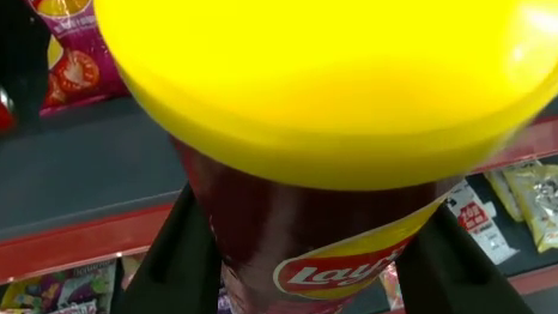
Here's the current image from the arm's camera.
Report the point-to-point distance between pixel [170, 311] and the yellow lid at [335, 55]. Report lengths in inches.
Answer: Approximately 2.1 inches.
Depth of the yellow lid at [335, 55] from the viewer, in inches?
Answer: 1.9 inches or so.
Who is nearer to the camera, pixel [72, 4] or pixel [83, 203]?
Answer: Pixel [83, 203] is nearer the lens.
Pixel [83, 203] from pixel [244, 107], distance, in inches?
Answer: Roughly 13.9 inches.
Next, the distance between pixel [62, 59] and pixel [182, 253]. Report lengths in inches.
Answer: Looks like 16.9 inches.
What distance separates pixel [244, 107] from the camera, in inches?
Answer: Pixel [244, 107] sits about 1.8 inches away.
